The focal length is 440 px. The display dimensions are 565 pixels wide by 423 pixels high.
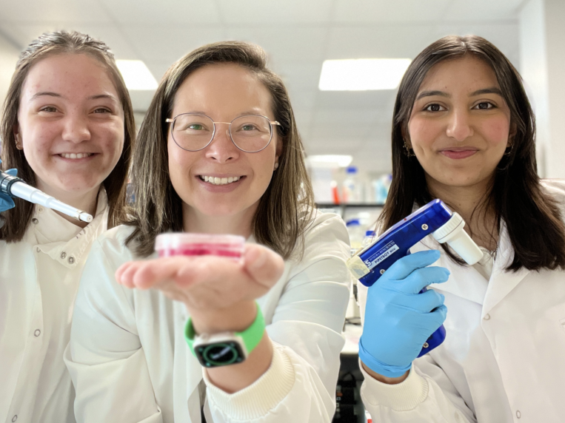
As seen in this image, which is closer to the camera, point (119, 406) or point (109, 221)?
point (119, 406)

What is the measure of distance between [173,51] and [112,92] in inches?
128

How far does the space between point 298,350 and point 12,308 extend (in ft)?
2.56

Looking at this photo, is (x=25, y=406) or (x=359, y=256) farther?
(x=25, y=406)

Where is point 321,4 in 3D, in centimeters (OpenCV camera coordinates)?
(29, -158, 336)

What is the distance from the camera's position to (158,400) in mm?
950

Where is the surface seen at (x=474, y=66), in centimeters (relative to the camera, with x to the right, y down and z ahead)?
(49, -37, 112)

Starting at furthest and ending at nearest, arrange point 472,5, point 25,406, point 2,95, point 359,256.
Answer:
point 472,5 > point 2,95 > point 25,406 > point 359,256

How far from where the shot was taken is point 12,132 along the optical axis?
4.00 ft

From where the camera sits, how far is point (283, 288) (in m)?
0.97

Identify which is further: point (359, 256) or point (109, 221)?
point (109, 221)

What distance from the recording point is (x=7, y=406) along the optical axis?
1056 millimetres

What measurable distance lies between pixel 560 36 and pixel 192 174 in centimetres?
358

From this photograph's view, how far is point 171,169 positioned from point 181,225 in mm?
162

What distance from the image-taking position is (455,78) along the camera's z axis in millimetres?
1108

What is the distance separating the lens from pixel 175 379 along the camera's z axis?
36.7 inches

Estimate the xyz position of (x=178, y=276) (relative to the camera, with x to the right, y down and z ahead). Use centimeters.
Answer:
(-11, 7, 45)

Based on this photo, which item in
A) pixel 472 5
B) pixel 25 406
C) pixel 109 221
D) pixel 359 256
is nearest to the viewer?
pixel 359 256

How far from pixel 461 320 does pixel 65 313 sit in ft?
3.37

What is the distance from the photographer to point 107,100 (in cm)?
121

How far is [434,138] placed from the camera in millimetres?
1105

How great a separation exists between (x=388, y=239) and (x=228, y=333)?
17.1 inches

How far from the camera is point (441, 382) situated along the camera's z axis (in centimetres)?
112
